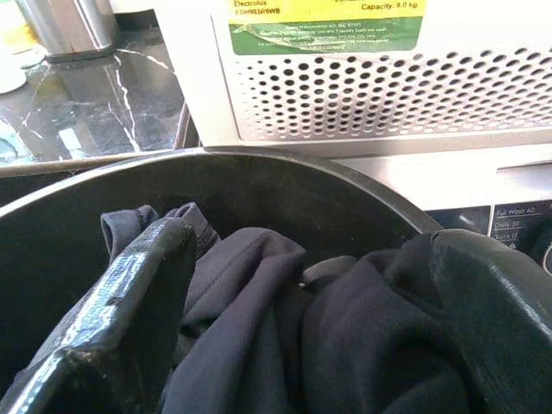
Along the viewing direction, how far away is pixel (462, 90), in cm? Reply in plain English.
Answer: The distance between the lens and pixel (462, 90) is 18.8cm.
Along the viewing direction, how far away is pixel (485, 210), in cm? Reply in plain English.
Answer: The distance between the lens and pixel (485, 210) is 27.1cm.
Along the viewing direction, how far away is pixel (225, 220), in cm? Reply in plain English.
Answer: The distance between the lens and pixel (225, 220) is 24.4cm.
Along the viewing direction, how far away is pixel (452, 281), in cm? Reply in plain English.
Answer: The distance between the lens and pixel (452, 281) is 8.9cm.
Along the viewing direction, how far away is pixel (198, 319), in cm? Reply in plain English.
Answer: The distance between the lens and pixel (198, 319) is 15.2cm.
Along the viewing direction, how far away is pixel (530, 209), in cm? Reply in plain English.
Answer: The distance between the lens and pixel (530, 209) is 26.8cm.
